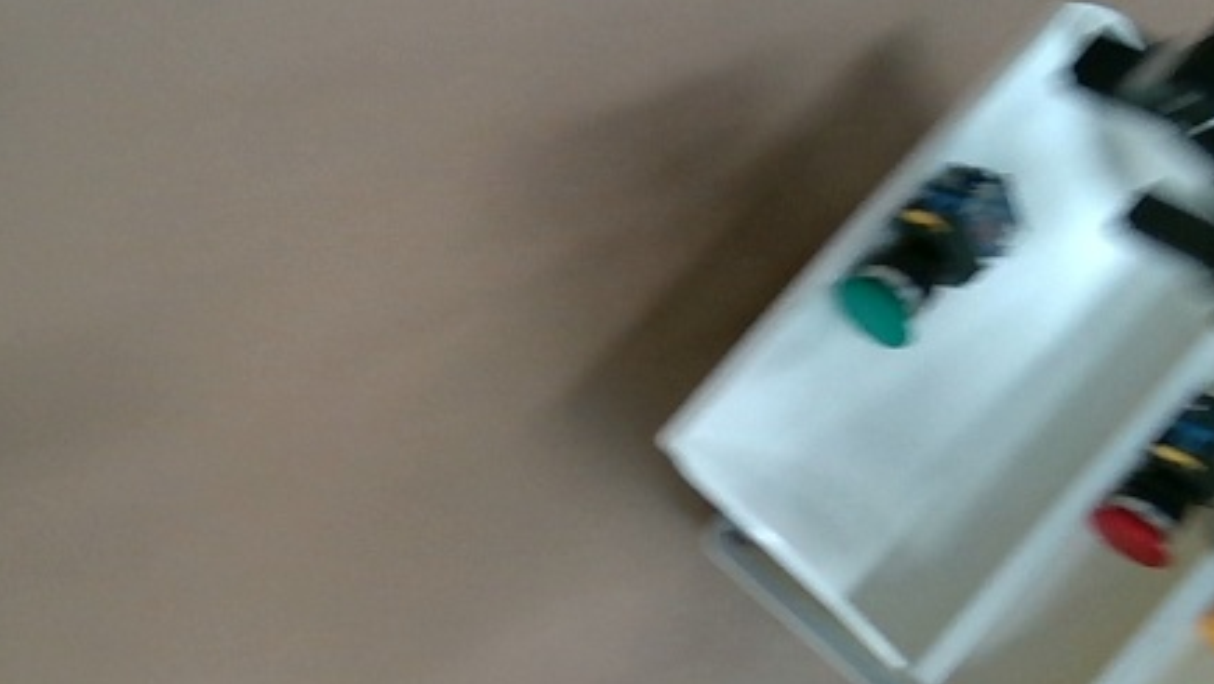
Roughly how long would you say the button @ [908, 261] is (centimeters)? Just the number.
8.6
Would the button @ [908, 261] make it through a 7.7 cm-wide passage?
Yes.
